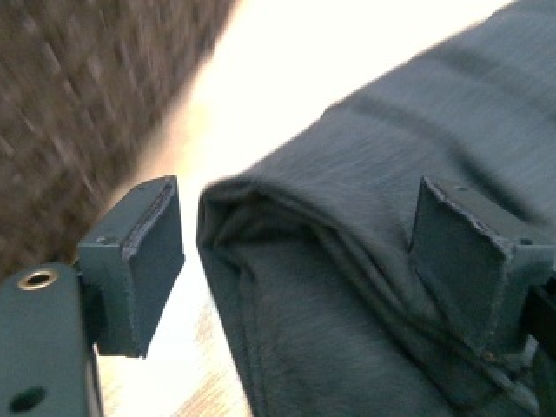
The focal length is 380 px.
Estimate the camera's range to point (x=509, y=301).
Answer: About 73 millimetres.
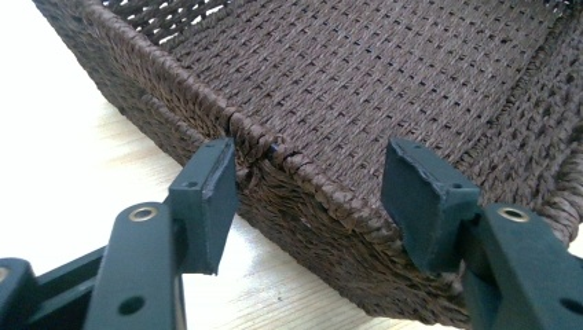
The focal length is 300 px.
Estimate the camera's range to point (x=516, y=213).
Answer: About 71 millimetres.
